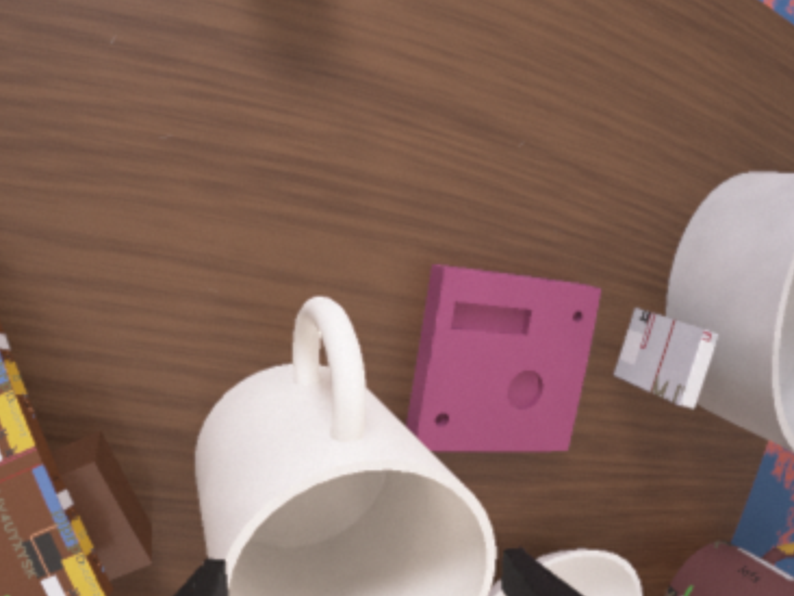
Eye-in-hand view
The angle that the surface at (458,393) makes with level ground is 0°.
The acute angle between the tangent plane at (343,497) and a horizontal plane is 0°.
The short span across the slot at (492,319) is 1.2 cm.
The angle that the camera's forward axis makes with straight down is 22°.
